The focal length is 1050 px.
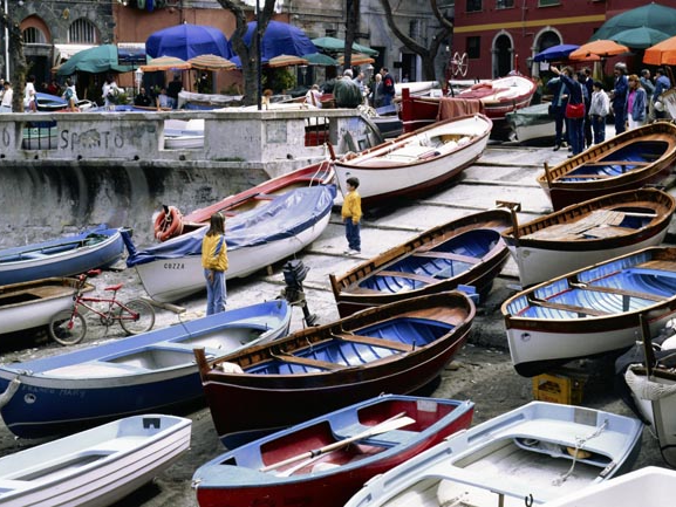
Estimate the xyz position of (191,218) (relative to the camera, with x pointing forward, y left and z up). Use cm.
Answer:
(1665, 231, 56)

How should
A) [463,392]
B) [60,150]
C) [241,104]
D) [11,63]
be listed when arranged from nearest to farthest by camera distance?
[463,392] → [60,150] → [241,104] → [11,63]

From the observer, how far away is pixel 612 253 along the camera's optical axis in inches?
506

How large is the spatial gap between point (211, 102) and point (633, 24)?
11591mm

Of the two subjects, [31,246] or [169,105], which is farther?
[169,105]

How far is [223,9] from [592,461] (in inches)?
1244

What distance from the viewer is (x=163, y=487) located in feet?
31.0

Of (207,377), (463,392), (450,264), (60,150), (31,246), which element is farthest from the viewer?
(60,150)

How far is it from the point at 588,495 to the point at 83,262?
12.1m

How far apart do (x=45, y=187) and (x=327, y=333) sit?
10968 mm

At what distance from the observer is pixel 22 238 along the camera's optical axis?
20.4 metres

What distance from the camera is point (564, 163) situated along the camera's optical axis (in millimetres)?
16143

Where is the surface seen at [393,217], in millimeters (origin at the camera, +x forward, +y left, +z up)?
(17594, -919, 606)

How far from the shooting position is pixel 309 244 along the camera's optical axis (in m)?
16.6

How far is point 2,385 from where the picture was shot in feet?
33.4

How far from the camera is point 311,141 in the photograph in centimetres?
1945

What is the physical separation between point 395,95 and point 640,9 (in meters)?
7.28

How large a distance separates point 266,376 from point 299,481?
193 cm

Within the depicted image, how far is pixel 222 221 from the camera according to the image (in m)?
12.8

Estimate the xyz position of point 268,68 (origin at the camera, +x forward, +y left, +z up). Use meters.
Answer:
(32.62, 2.14, 5.73)

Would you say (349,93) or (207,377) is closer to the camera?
(207,377)

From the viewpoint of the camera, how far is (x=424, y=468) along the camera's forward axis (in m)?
7.74

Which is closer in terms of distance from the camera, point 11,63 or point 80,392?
point 80,392
